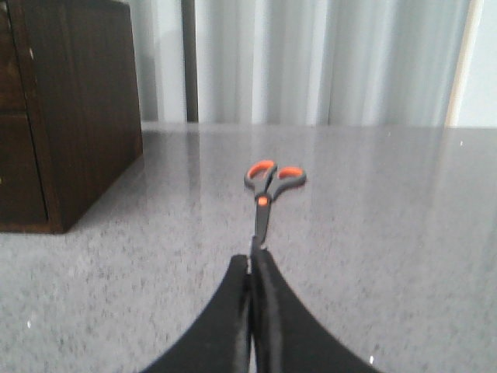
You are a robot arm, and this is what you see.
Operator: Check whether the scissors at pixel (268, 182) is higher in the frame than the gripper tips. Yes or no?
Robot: Yes.
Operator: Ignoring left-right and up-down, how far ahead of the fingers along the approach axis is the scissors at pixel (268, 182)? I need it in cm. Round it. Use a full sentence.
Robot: The approach-axis offset between the TCP and the scissors at pixel (268, 182) is 35 cm.
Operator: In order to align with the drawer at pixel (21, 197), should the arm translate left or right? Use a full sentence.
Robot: The drawer at pixel (21, 197) lies to the gripper's left.
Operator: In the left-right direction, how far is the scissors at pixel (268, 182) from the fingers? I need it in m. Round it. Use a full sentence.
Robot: The arm's lateral step to align the jaws with the scissors at pixel (268, 182) is 0.02 m to the right.
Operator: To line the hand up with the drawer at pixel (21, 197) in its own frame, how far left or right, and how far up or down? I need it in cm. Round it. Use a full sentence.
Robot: Aligning the claw with the drawer at pixel (21, 197) in the gripper frame takes 20 cm to the left and 7 cm down.
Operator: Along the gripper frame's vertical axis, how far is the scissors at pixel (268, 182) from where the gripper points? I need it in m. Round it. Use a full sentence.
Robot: The up/down offset of the scissors at pixel (268, 182) from the tool axis, in the gripper frame, is 0.10 m down.
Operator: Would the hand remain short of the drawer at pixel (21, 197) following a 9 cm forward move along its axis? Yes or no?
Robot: yes
